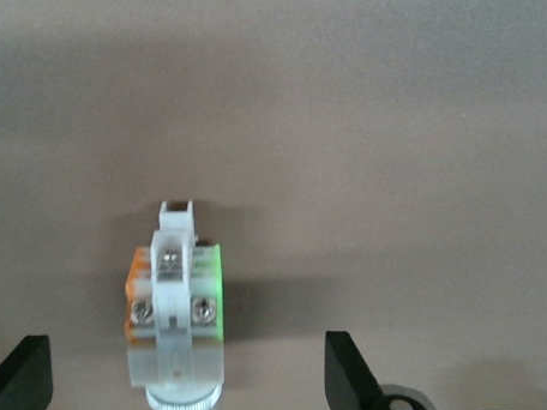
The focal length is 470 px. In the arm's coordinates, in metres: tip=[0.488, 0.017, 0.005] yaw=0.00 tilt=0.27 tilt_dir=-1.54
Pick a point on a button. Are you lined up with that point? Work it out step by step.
Button: at (173, 319)
Going straight down, the gripper lands at: (190, 343)
Gap right in the image ≈ -0.004 m
Gap up in the image ≈ 0.025 m
Image right, in the arm's axes = (cos(yaw), sin(yaw)) = (cos(0.00), sin(0.00)) = (1.000, 0.000)
Image up, in the arm's axes = (-sin(yaw), cos(yaw)) = (0.000, 1.000)
Move = gap right × image right + gap up × image up = -0.004 × (1.000, 0.000) + 0.025 × (0.000, 1.000) = (-0.004, 0.025) m
New position = tip + move = (0.488, 0.017) + (-0.004, 0.025) = (0.484, 0.042) m
Distance to move = √((-0.004)² + 0.025²) = 0.025 m
Lined up (within 0.02 m)? 0.025 ≥ 0.02, so no
